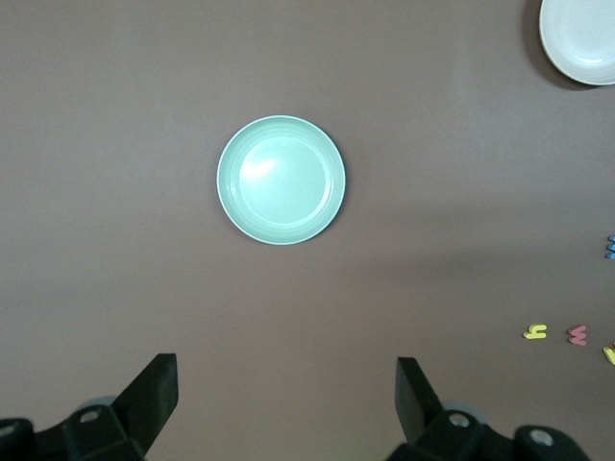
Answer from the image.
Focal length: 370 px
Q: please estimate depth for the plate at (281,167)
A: 0.597 m
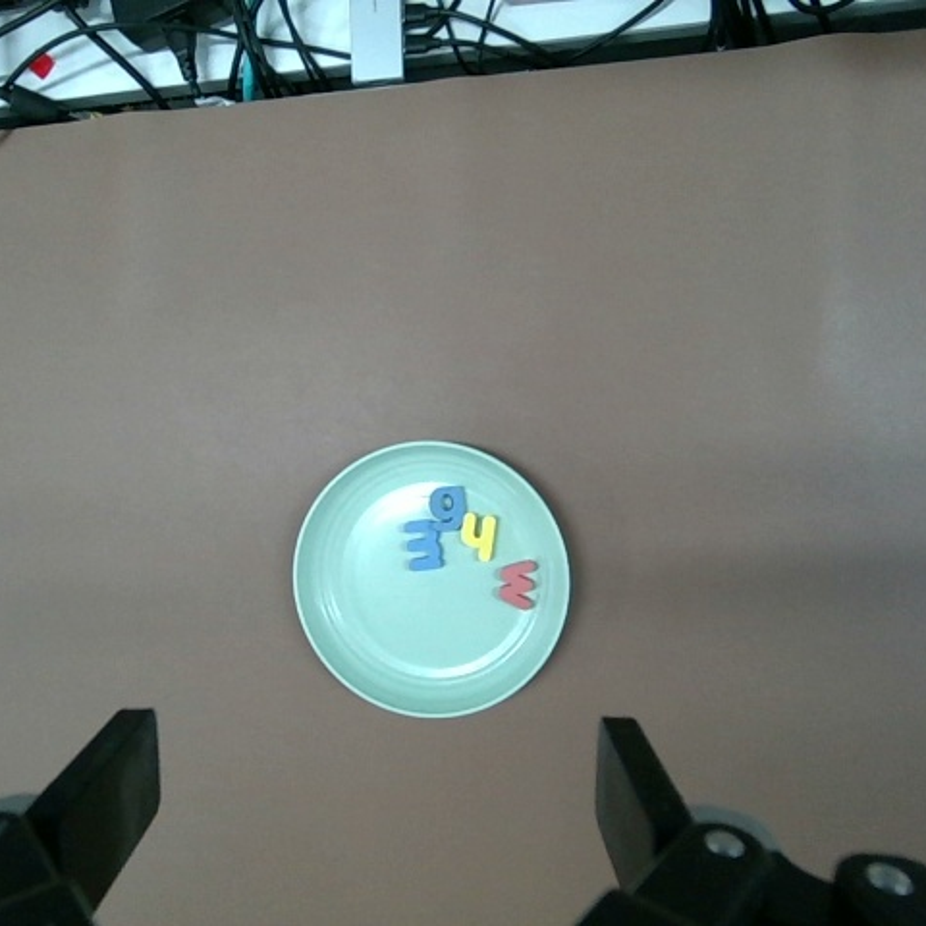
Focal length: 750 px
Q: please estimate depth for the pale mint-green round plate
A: 0.555 m
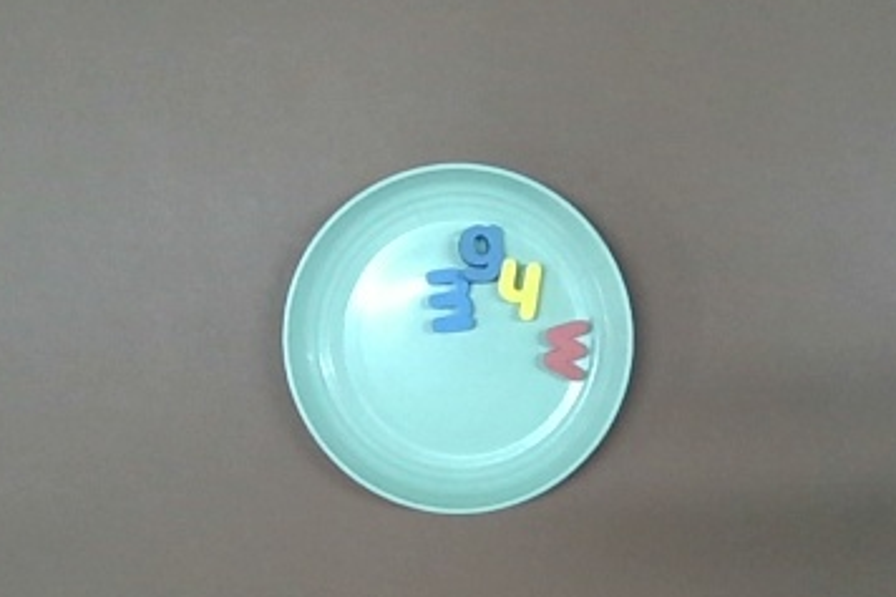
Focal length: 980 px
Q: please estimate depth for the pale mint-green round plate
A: 0.579 m
